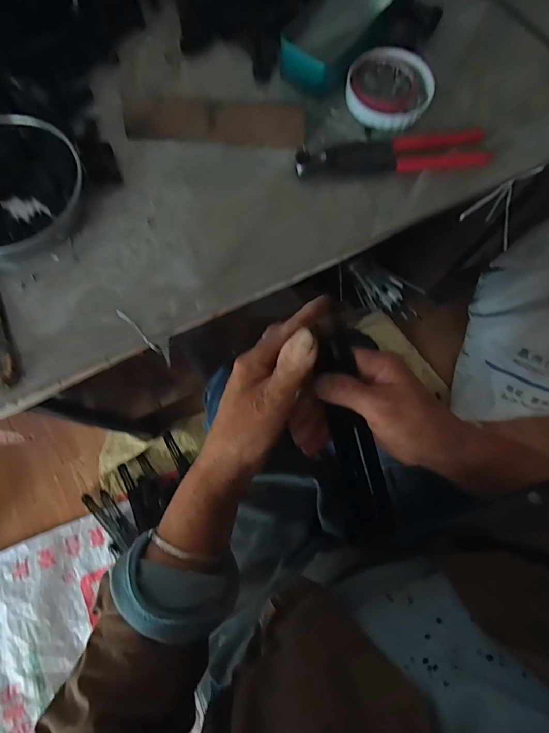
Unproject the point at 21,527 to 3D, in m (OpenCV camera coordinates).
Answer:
(-0.679, 0.432, 1.055)

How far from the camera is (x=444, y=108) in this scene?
42.7 cm

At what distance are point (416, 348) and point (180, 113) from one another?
981 mm

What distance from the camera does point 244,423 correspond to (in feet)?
0.90

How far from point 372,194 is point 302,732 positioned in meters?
0.41

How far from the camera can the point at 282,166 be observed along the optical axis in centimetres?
40.0

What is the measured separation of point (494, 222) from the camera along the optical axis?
0.76 meters

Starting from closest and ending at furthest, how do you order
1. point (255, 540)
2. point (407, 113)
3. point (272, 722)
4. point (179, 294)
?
point (272, 722)
point (179, 294)
point (407, 113)
point (255, 540)

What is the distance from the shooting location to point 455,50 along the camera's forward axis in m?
0.44

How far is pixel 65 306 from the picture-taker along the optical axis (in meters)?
0.36

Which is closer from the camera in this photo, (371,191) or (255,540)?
(371,191)

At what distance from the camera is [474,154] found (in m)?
0.41

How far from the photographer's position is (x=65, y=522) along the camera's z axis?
106.1 centimetres

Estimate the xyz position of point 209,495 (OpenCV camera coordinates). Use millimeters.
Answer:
(-45, 88, 270)

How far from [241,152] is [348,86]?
13.4cm

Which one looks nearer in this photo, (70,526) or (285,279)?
(285,279)

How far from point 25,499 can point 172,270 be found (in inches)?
39.83

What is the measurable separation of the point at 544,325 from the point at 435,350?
0.985ft

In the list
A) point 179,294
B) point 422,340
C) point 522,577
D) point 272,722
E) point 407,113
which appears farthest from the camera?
point 422,340

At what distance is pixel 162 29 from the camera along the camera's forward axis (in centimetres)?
44.3

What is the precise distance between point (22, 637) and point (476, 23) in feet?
4.79

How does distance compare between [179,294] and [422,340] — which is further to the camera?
[422,340]

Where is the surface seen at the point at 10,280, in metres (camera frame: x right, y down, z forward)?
(-0.247, -0.080, 0.367)
